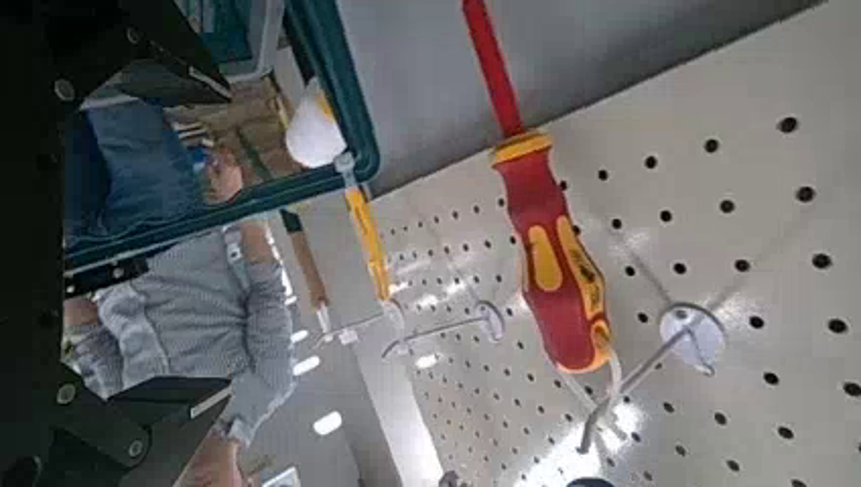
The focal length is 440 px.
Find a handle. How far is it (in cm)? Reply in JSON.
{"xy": [563, 279], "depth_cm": 17.0}
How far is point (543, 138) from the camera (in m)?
0.168
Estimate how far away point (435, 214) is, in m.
0.394
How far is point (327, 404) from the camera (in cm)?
328.3
